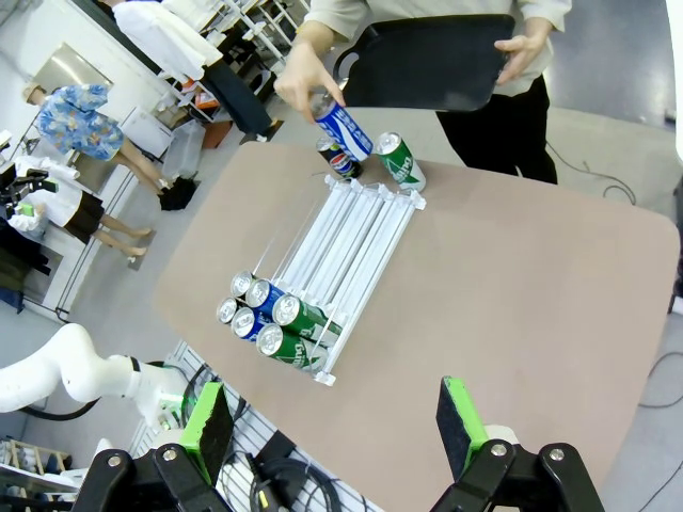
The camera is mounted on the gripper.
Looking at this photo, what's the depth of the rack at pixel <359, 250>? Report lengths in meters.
Roughly 0.740 meters from the viewpoint.
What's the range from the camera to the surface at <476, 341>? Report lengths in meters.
Roughly 0.557 meters.
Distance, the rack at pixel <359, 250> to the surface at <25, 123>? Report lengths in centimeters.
Roughly 371.8 centimeters in a straight line.
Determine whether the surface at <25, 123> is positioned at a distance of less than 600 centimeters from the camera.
yes
